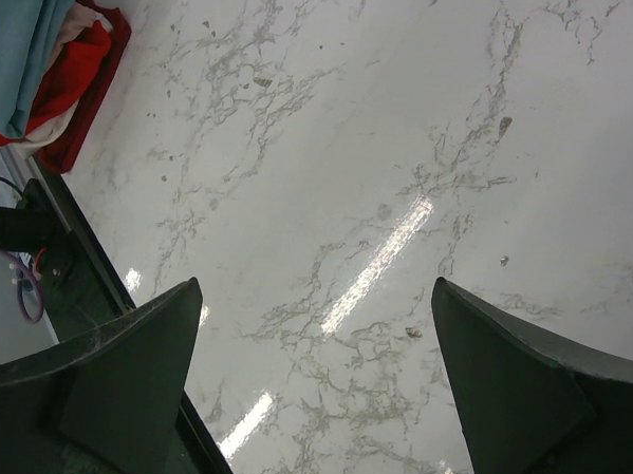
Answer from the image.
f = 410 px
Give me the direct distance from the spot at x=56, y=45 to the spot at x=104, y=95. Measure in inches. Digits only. 3.2
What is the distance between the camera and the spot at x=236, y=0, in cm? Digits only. 44.9
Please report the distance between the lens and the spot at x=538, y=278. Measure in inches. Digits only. 10.5
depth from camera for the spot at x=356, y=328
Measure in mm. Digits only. 334
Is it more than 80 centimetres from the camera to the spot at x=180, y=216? no
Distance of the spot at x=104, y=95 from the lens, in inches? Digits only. 22.5
